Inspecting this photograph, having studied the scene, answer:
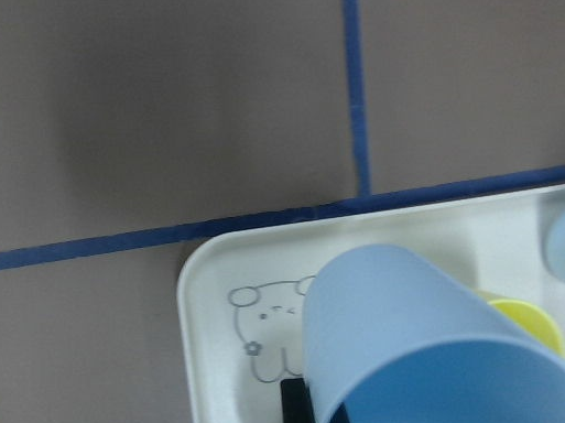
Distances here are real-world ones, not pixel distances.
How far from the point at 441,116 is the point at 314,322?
0.193 metres

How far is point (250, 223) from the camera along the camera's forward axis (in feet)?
0.992

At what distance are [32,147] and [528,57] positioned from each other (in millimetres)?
299

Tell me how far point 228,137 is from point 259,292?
93 millimetres

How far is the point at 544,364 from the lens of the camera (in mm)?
153

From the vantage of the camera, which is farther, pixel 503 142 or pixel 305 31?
pixel 503 142

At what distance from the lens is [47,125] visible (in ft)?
0.896

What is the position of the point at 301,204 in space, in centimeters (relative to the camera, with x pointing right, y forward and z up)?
(1.1, 30.7, 0.4)

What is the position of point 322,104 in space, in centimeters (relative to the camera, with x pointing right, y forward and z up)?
(2.3, 30.2, 6.3)

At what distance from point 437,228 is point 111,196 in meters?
0.197

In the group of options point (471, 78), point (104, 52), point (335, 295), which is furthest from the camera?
point (471, 78)

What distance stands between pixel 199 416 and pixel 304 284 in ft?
0.329

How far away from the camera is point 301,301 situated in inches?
12.17

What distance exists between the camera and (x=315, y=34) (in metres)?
0.297

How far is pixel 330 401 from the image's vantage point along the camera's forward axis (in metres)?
0.129

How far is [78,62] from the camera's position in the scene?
273 millimetres

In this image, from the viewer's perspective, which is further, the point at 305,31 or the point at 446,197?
the point at 446,197

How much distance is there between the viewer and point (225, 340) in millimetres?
301

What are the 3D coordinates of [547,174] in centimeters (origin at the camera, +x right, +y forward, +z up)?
(17.2, 33.7, 2.4)

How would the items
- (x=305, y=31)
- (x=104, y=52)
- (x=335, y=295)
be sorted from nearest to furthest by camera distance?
(x=335, y=295) < (x=104, y=52) < (x=305, y=31)

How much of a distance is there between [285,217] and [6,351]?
0.578ft

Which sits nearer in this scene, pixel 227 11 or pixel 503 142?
pixel 227 11

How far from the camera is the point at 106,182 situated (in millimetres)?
282
